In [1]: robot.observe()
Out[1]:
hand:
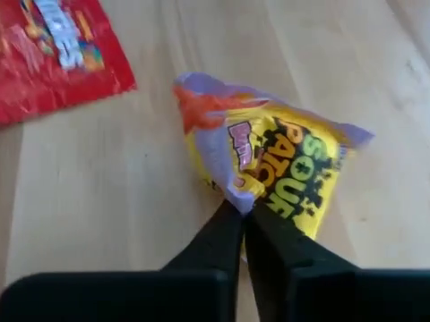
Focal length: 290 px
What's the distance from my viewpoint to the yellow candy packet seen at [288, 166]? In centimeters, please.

10.3

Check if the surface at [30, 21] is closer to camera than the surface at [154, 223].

No.

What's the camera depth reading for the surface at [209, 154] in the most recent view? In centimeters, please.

10.1

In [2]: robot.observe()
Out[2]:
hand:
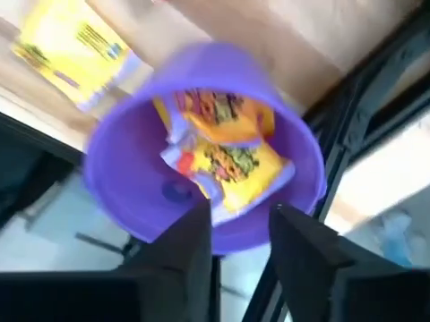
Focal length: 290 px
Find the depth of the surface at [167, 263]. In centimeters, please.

6.1

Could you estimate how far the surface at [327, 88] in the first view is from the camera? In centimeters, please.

15.9

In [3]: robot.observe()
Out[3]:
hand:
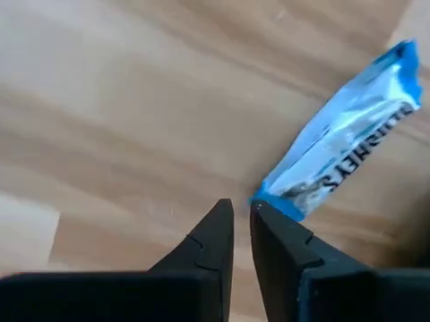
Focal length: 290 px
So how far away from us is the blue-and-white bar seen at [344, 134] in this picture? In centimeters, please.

12.0

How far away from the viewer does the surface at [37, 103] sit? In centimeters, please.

13.0

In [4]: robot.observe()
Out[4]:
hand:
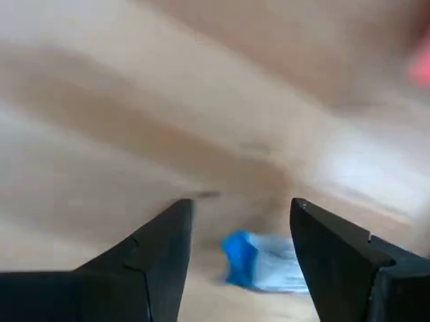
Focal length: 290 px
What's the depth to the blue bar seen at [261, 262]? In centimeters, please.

12.7

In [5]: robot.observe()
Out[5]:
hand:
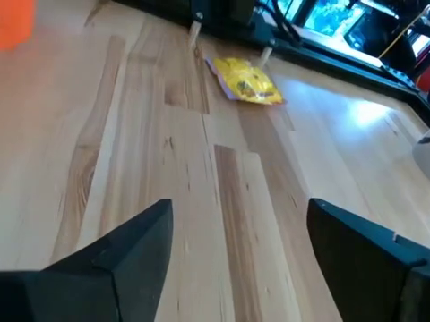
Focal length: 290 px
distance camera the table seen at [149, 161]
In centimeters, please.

21.1

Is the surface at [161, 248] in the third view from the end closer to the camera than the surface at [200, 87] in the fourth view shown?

No.

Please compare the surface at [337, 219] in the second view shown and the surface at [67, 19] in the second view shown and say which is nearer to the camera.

surface at [67, 19] in the second view shown

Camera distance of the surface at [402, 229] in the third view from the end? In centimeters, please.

15.9

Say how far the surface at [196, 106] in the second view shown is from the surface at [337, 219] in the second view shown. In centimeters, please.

26.3

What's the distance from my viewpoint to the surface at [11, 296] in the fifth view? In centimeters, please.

3.5

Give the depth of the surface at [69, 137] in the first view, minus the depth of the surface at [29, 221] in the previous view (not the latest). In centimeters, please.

2.8

